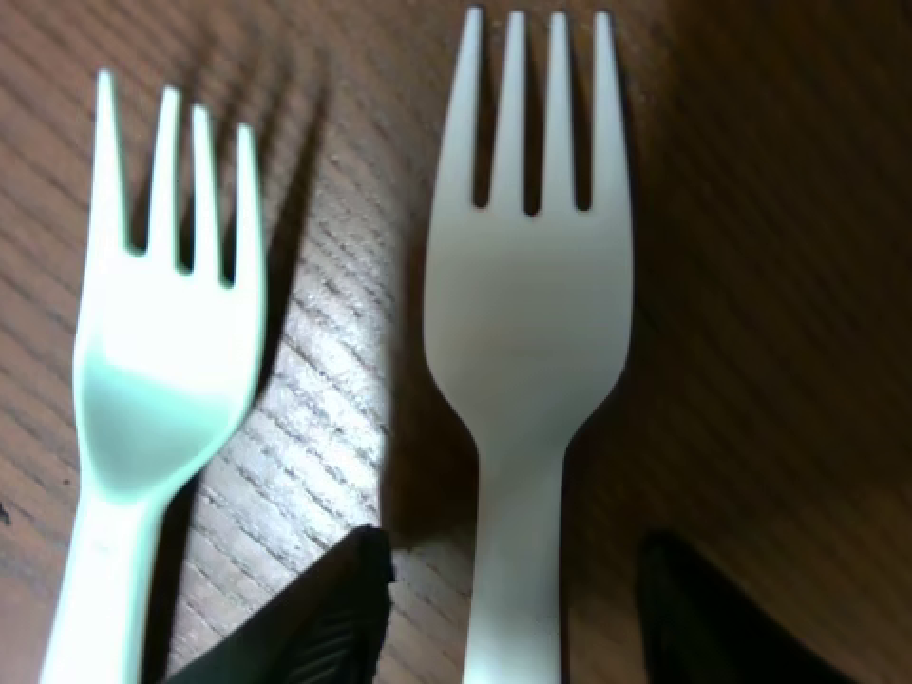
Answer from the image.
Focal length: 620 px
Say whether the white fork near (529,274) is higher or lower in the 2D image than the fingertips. higher
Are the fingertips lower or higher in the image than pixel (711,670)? higher
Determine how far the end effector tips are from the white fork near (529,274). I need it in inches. 1.8
